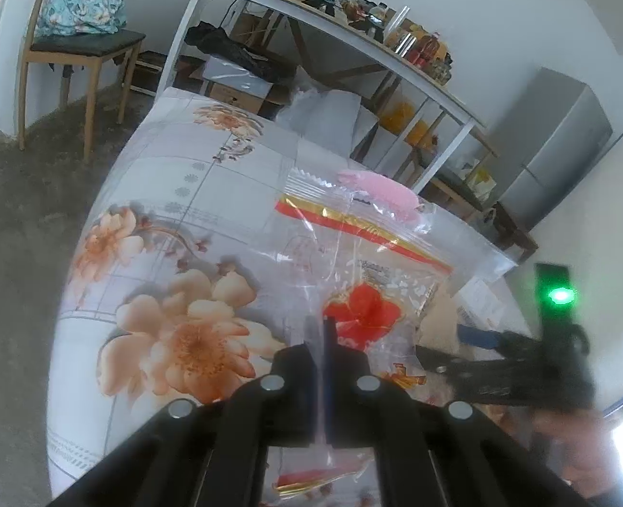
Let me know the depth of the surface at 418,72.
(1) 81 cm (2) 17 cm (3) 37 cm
1

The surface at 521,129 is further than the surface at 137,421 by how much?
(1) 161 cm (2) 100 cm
1

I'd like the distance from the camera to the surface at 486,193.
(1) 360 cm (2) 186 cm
2

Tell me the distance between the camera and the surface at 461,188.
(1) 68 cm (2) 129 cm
2

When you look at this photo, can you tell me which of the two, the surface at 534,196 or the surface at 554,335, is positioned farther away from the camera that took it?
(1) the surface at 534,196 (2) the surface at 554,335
1

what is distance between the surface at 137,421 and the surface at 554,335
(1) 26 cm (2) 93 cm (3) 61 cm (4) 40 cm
1

